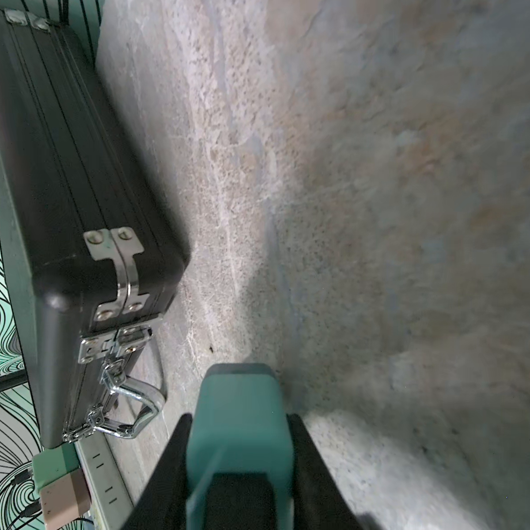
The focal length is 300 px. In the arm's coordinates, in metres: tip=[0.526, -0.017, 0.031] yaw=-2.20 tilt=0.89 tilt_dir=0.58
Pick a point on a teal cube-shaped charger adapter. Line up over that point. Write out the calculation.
Teal cube-shaped charger adapter: pixel (237, 445)
Going straight down, the gripper lands at: (290, 397)
Offset right in the image: about 0.020 m, ignoring height (the point only appears left of the landing spot because of the viewpoint)
Offset up in the image: about 0.017 m, ignoring height (the point only appears below the landing spot because of the viewpoint)
Image right, in the arm's axes = (cos(yaw), sin(yaw)) = (cos(-2.20), sin(-2.20)) = (-0.589, -0.808)
Image up, in the arm's axes = (-sin(yaw), cos(yaw)) = (0.808, -0.589)
Move = offset right * image right + offset up * image up = 0.020 * (-0.589, -0.808) + 0.017 * (0.808, -0.589) = (0.002, -0.026) m
Target = tip + move = (0.526, -0.017) + (0.002, -0.026) = (0.528, -0.043) m
Length of the move = sqrt(0.002^2 + (-0.026)^2) = 0.026 m
Lined up to begin with (within 0.02 m)? 0.026 >= 0.02, so no
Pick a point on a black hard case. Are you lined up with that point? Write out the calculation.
Black hard case: pixel (61, 183)
Going straight down, the gripper lands at: (290, 397)
Offset right in the image: about -0.086 m
Offset up in the image: about 0.075 m
Image right, in the arm's axes = (cos(yaw), sin(yaw)) = (cos(-2.20), sin(-2.20)) = (-0.589, -0.808)
Image up, in the arm's axes = (-sin(yaw), cos(yaw)) = (0.808, -0.589)
Move = offset right * image right + offset up * image up = -0.086 * (-0.589, -0.808) + 0.075 * (0.808, -0.589) = (0.111, 0.025) m
Target = tip + move = (0.526, -0.017) + (0.111, 0.025) = (0.637, 0.008) m
Length of the move = sqrt(0.111^2 + 0.025^2) = 0.114 m
Lined up (within 0.02 m)? 0.114 >= 0.02, so no
